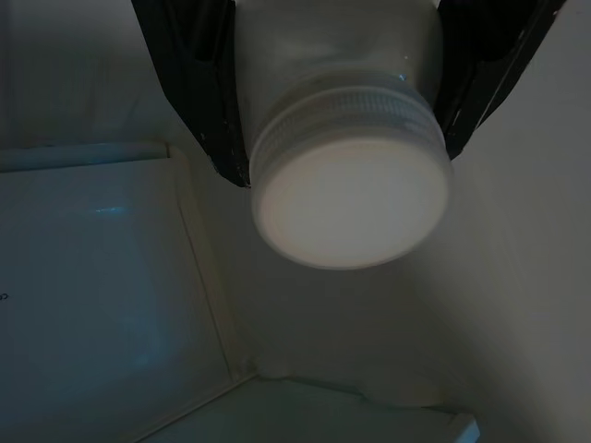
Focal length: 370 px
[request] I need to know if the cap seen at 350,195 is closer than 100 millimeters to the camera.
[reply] yes
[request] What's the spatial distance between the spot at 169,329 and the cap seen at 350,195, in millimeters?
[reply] 301 millimeters
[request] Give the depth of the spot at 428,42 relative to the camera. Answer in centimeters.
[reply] 7.2 centimeters
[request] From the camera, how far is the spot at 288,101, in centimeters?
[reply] 6.6 centimeters
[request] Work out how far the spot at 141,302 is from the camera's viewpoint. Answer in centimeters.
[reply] 30.8 centimeters
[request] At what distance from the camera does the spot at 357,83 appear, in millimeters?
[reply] 63 millimeters
